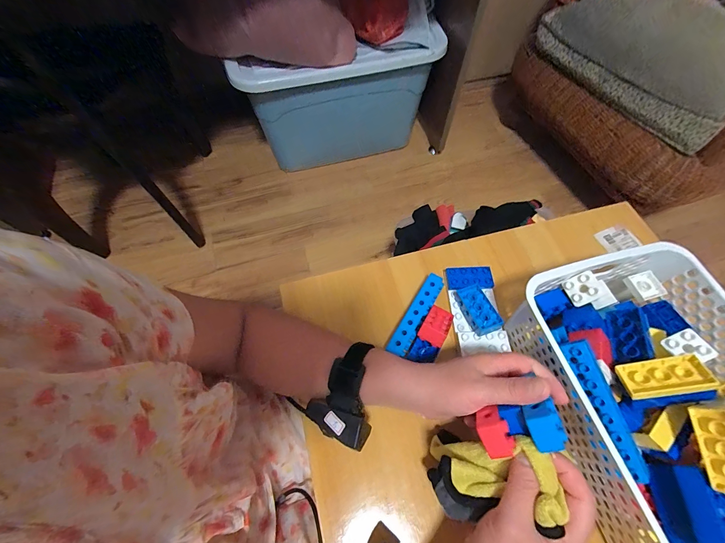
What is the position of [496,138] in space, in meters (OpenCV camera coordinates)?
(0.548, -0.547, 1.295)

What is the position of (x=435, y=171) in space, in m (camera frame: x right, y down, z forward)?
(0.284, -0.392, 1.230)

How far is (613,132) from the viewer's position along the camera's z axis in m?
0.94

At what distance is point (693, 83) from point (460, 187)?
641mm

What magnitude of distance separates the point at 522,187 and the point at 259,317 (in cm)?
120.7

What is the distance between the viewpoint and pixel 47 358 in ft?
0.59

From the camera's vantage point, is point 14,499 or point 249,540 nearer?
point 14,499

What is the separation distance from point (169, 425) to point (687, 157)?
123.2cm

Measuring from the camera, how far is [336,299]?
18.46 inches

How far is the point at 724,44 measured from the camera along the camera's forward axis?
35.08 inches

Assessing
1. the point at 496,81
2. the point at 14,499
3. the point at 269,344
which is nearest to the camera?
the point at 14,499

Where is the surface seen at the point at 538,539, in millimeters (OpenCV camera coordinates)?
(131, 199, 235)

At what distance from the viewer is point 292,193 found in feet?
3.77

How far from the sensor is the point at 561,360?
12.63 inches

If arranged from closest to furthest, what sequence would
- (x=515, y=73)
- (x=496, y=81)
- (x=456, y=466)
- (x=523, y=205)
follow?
(x=456, y=466)
(x=523, y=205)
(x=515, y=73)
(x=496, y=81)

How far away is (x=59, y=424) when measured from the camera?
0.593 feet

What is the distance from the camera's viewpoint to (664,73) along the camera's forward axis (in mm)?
827

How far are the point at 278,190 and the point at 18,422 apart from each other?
1.06 metres

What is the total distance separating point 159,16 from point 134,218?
2.054 feet

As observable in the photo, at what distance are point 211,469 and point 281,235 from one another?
85.9cm

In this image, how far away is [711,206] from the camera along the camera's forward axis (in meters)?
1.19

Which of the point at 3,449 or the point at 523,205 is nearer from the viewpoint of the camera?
the point at 3,449
